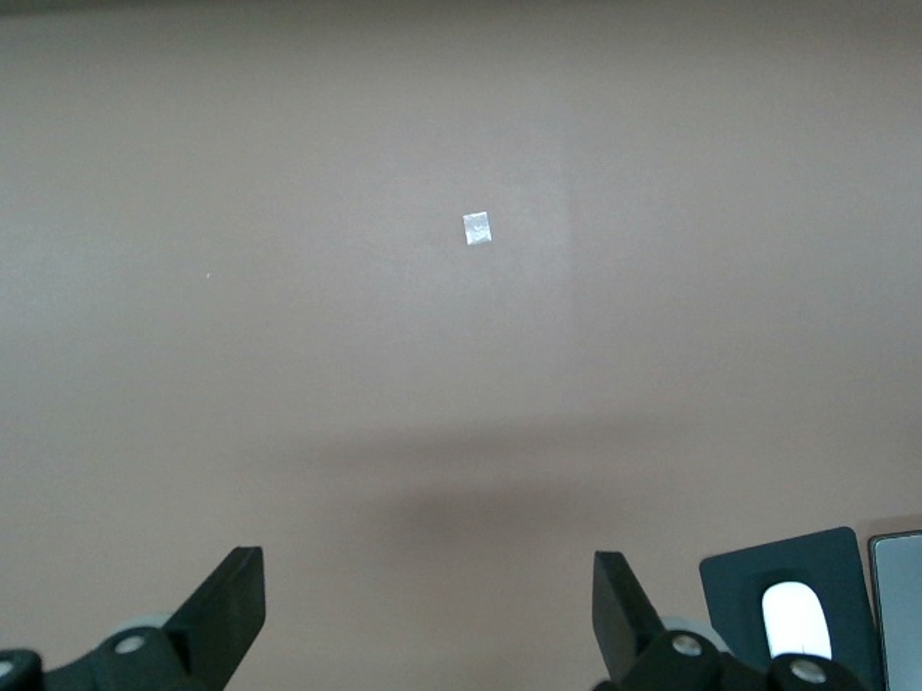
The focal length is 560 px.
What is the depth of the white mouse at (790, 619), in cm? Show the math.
Real size ≈ 5.8 cm
Edge pixels: (764, 620), (824, 619)
Apparent size = √((824 - 764)² + (620 - 619)²) = 60 px
Distance = focal length × real size / apparent size = 560 × 5.8 / 60 = 54.1 cm
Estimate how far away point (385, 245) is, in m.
0.561
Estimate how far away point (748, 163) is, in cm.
54.4
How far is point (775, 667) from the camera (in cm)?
9.7
